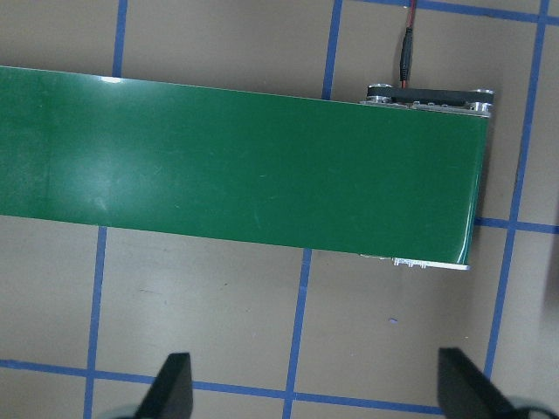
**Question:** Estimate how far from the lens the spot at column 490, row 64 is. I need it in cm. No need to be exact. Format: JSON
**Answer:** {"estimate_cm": 46}

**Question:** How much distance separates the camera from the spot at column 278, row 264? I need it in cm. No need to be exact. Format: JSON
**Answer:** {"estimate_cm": 48}

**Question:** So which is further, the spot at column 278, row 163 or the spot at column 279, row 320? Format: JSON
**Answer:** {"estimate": "spot at column 279, row 320"}

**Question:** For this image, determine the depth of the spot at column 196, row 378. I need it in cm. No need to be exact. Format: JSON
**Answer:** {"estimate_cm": 49}

